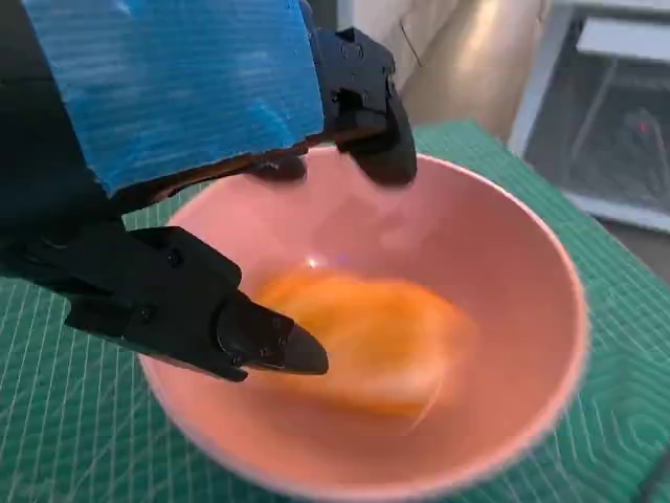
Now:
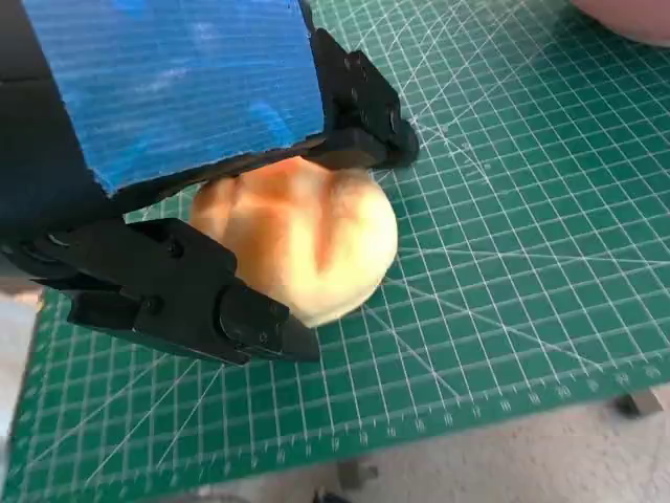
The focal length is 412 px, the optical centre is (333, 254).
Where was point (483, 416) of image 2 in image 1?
out of view
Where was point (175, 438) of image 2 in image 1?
out of view
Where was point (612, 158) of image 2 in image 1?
out of view
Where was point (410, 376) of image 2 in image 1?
out of view
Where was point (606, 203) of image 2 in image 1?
out of view
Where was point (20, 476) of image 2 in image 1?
out of view
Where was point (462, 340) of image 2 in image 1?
out of view
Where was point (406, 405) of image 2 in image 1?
out of view
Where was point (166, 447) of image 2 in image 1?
out of view
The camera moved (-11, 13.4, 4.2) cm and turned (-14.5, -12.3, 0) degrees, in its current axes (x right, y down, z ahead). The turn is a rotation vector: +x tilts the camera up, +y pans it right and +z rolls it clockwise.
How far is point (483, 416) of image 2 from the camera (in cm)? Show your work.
Match in image 1: out of view, so can't triangulate
Depth by eye ≈ 13.4 cm
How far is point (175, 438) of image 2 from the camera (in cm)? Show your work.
Match in image 1: out of view, so can't triangulate
Depth by eye ≈ 14.8 cm
